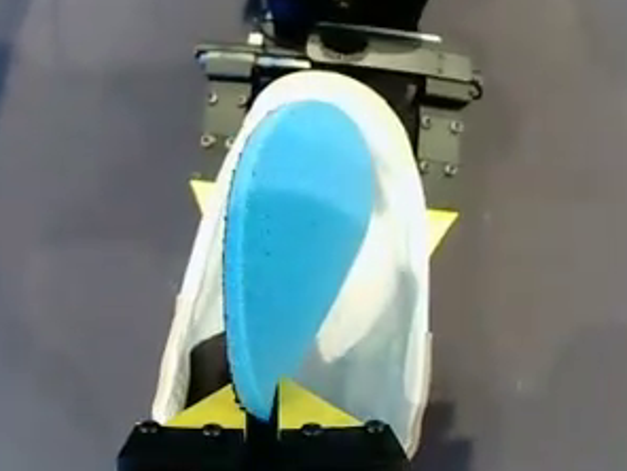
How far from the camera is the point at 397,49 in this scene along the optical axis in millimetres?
182

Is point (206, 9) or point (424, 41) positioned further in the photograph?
point (206, 9)

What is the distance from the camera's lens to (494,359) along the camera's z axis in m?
0.227

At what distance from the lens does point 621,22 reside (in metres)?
0.245

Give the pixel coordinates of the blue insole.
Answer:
[297,228]

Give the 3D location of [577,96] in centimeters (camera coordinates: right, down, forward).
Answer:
(17.2, -8.5, 24.1)

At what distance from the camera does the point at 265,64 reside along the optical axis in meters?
0.195

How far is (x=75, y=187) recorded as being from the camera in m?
0.257

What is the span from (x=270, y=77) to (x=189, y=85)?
8.4 cm

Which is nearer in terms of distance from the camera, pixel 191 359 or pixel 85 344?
pixel 191 359

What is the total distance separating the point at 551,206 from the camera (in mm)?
234

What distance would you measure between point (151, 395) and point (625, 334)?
0.288 m

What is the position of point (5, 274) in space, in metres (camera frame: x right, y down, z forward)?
(-0.210, 0.030, 0.254)

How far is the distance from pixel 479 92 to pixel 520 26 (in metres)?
0.109

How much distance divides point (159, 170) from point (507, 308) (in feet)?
0.709

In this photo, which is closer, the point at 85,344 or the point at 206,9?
the point at 85,344

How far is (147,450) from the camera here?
0.262 ft

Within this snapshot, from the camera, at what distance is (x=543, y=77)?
0.244m
